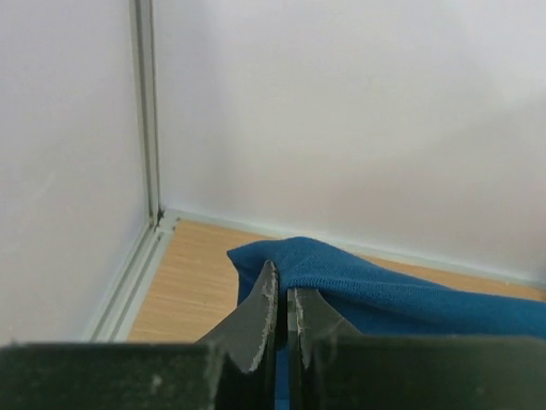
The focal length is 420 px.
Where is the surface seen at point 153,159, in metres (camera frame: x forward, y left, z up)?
(0.876, 0.244, 0.092)

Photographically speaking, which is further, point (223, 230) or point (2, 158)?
point (223, 230)

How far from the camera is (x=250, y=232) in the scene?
945 millimetres

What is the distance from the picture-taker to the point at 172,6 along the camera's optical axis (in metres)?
0.693

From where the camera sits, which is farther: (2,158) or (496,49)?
(496,49)

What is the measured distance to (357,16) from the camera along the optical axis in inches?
25.95

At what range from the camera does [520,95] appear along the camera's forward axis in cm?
69.6

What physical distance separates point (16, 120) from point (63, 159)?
0.366 feet

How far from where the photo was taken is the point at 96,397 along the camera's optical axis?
3.1 centimetres

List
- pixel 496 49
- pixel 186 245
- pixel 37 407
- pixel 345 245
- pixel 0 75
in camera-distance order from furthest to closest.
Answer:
1. pixel 345 245
2. pixel 186 245
3. pixel 496 49
4. pixel 0 75
5. pixel 37 407

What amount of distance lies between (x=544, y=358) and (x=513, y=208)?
3.095 feet

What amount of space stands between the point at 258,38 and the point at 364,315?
2.134 feet

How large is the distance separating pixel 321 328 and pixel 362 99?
0.710 meters

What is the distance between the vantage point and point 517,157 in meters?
0.770

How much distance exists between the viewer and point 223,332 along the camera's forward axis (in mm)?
84

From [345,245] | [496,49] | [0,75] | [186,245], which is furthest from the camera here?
[345,245]

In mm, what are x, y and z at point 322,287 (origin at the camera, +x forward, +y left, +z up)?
(129, -15, -26)

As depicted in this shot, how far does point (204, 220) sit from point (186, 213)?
0.048 metres

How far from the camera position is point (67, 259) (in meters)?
0.630

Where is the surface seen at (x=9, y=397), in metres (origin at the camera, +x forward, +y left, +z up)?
(0.032, 0.020, -0.014)

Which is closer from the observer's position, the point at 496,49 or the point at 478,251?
the point at 496,49

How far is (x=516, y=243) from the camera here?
900mm

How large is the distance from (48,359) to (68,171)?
61.4cm
